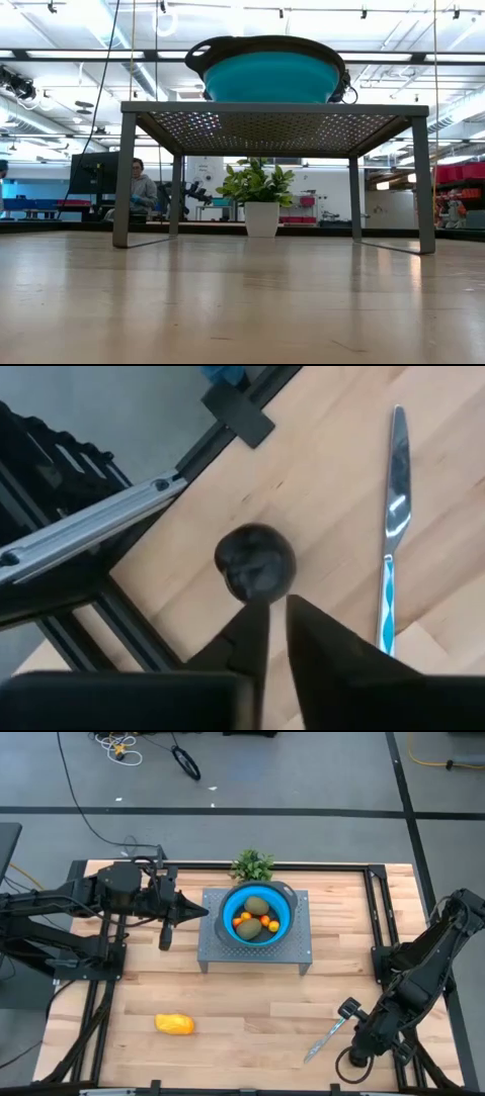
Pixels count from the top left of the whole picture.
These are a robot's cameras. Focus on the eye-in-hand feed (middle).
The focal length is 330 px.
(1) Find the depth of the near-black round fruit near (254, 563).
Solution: About 207mm
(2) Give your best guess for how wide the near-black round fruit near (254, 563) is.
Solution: About 48mm
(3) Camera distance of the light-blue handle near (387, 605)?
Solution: About 235mm
